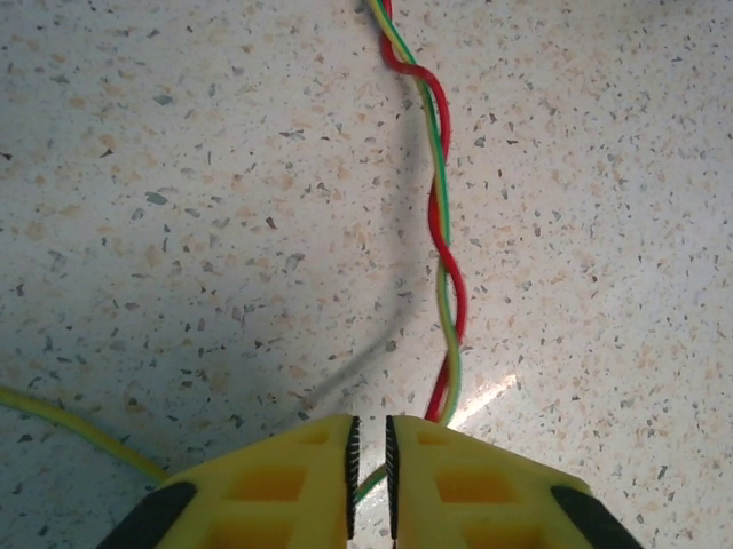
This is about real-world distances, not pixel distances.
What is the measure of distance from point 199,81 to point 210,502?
104 mm

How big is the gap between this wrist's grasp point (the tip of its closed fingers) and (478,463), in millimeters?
29

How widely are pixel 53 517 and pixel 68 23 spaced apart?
4.68 inches

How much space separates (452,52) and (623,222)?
0.083 metres

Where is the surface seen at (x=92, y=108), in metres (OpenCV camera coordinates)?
(-0.068, -0.041, 0.110)

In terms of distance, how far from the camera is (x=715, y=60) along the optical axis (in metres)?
0.175

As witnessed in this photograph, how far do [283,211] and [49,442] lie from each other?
0.078 m

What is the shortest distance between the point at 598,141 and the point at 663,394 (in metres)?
0.091

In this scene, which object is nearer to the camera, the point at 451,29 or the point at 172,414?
the point at 172,414

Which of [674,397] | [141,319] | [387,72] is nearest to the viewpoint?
[141,319]

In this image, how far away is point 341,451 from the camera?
0.073 m

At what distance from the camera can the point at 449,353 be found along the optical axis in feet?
0.421

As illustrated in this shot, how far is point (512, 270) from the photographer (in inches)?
5.55

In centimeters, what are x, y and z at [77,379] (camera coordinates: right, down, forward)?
(-6.9, 2.5, 10.5)

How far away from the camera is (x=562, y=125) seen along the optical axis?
0.151 m

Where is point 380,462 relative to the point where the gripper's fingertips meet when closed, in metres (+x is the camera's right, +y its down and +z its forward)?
(0.003, 0.019, 0.031)

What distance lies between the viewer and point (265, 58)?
0.405 feet

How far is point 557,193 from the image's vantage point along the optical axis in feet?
0.486

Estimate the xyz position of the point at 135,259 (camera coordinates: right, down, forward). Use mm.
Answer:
(-57, -4, 110)

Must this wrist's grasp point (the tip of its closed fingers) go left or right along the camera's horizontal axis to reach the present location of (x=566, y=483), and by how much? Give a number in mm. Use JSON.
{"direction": "right", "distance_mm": 28}

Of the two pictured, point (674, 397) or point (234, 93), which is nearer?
point (234, 93)

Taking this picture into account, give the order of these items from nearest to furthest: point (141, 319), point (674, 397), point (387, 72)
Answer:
point (141, 319)
point (387, 72)
point (674, 397)

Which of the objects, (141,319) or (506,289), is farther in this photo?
(506,289)

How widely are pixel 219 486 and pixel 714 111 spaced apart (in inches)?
8.39

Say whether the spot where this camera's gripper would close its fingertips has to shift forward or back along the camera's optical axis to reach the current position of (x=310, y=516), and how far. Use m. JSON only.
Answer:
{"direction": "back", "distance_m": 0.036}

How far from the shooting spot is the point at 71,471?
10.3cm

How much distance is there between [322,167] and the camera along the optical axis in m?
0.126
